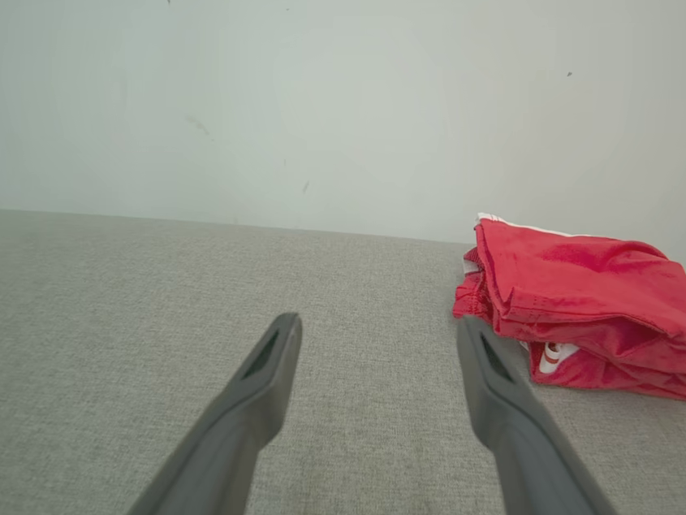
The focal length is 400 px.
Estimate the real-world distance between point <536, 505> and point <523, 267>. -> Roughly 21.8 centimeters
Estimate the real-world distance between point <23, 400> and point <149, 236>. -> Roughly 21.3 centimeters
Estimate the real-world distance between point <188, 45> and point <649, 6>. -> Roughly 63.3 centimeters
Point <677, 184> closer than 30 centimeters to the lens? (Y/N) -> N
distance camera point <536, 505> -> Roughly 6.1 centimeters
